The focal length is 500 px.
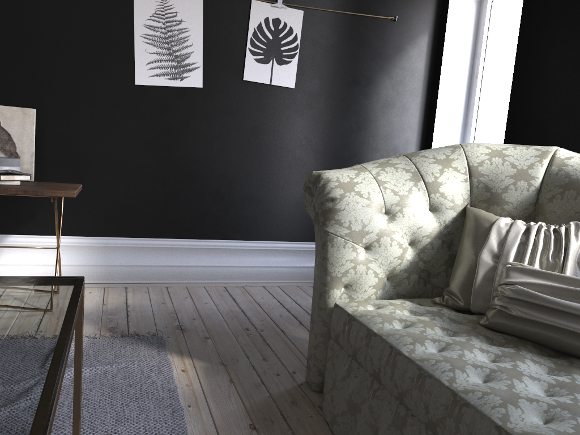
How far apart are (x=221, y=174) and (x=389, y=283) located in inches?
76.9

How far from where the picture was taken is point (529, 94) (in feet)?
10.6

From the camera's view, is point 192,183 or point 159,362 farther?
point 192,183

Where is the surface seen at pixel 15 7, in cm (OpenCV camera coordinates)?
(-174, -139, 318)

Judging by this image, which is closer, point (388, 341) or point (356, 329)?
point (388, 341)

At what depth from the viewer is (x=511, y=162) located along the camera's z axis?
2.21 m

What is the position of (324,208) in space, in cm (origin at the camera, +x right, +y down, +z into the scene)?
(15, -8, 212)

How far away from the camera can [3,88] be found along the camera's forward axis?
322 cm

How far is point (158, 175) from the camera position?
3.62 metres

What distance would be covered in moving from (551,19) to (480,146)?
139 centimetres

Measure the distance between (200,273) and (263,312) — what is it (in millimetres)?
801

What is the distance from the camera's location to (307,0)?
12.4ft

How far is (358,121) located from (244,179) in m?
1.05

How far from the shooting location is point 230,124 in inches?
147

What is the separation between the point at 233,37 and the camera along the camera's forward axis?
11.9ft

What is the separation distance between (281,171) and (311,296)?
993 millimetres

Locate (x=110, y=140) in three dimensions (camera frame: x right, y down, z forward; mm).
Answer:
(-1245, -605, 3477)

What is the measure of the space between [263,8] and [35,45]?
1.57 m

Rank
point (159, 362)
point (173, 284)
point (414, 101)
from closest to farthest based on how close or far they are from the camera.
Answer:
point (159, 362) → point (173, 284) → point (414, 101)

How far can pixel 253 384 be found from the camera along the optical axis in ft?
7.16

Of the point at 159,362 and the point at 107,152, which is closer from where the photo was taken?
the point at 159,362

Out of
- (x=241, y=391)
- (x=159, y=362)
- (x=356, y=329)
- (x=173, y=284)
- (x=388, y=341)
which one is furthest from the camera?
(x=173, y=284)

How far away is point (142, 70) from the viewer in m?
3.47
